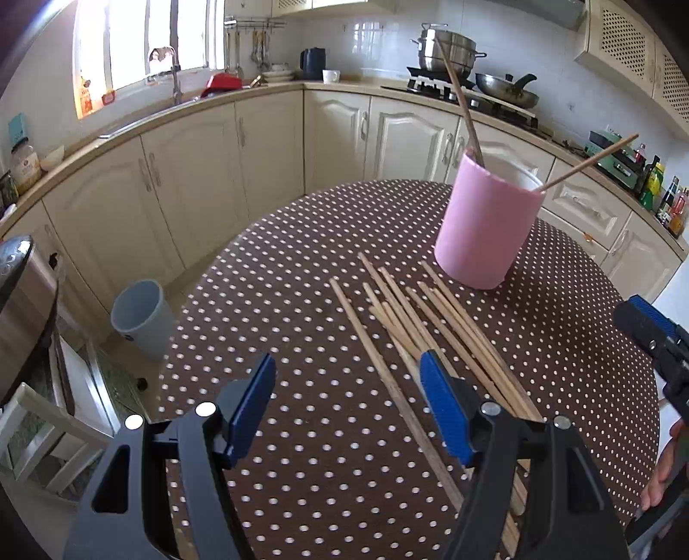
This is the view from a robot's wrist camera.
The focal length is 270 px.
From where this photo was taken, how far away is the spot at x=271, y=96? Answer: 97.4 cm
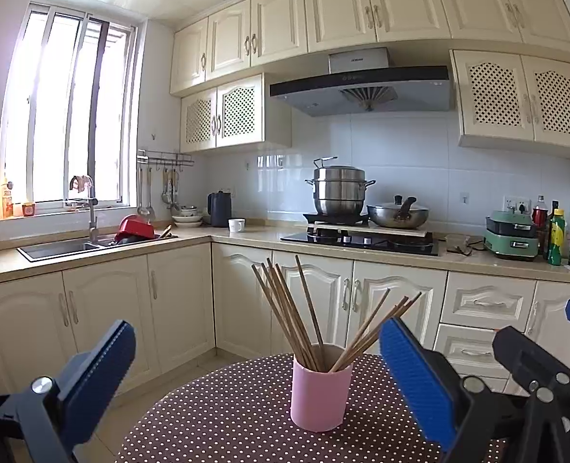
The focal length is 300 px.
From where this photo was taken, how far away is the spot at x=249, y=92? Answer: 171.9 cm
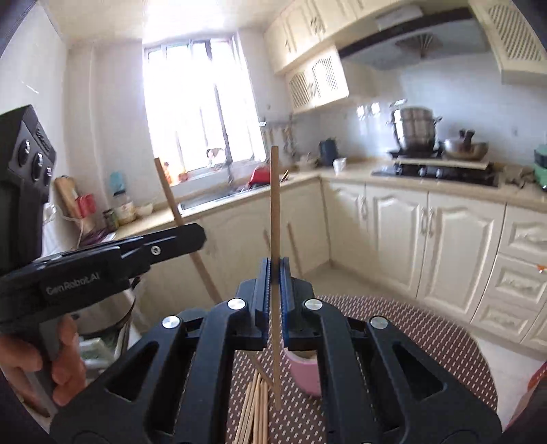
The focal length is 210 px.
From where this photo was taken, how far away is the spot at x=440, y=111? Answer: 95.9 cm
